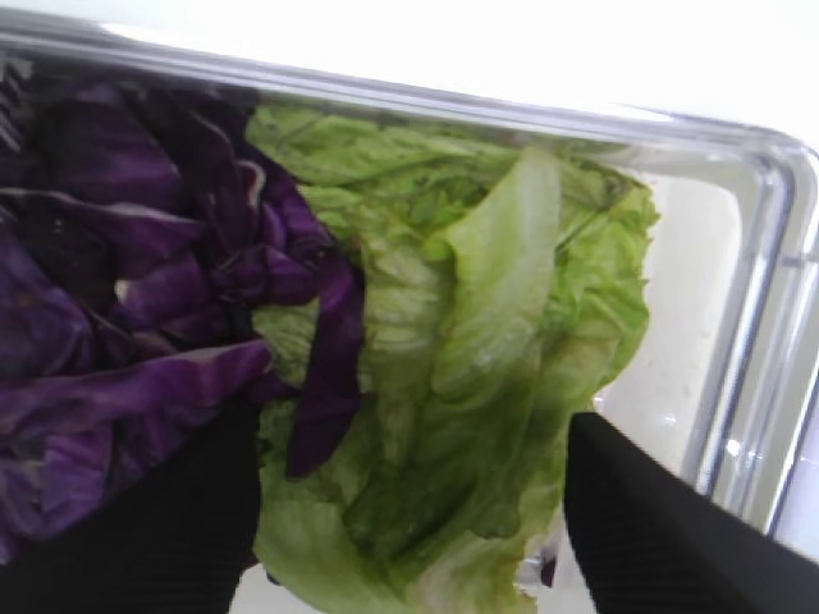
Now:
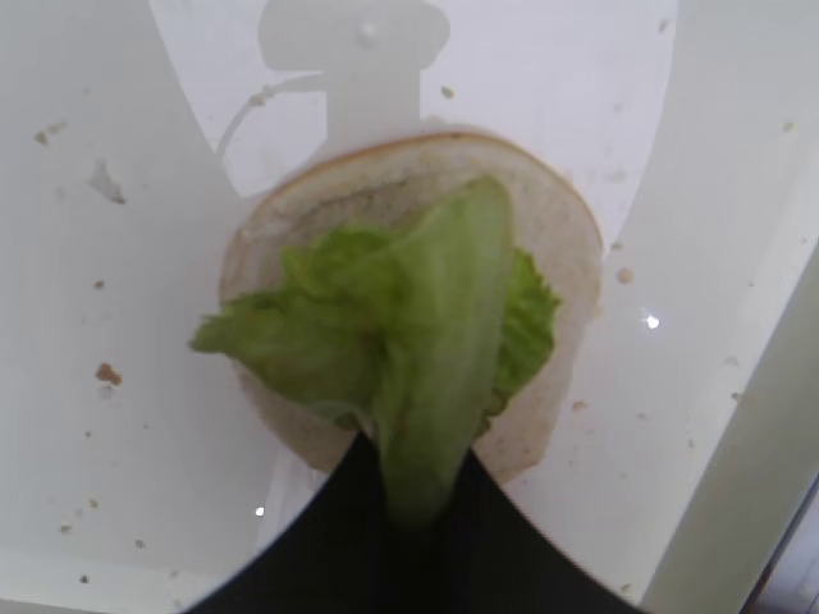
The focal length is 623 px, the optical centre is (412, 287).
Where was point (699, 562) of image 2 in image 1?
out of view
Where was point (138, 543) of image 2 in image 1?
out of view
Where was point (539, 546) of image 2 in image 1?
on the gripper
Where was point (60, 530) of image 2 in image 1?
out of view
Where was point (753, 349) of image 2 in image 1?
out of view
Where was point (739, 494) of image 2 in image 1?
out of view
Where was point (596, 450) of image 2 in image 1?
out of view
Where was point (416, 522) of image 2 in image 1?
on the gripper
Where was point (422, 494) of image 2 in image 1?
on the gripper
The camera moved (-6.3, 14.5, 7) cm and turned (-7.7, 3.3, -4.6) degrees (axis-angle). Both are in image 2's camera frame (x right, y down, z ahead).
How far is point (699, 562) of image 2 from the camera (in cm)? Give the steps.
Same point in image 1: out of view, so can't triangulate
Depth ≈ 17.9 cm
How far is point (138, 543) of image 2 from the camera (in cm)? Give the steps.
Same point in image 1: out of view, so can't triangulate
Depth ≈ 17.4 cm
